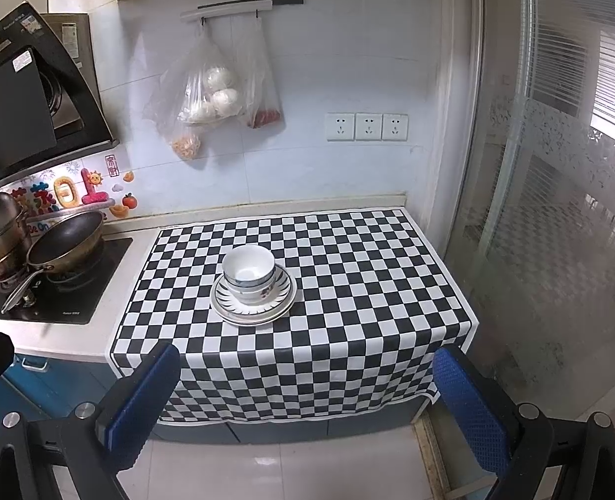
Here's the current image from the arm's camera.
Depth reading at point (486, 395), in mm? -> ~77 millimeters
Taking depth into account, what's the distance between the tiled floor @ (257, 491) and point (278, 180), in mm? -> ~1054 millimeters
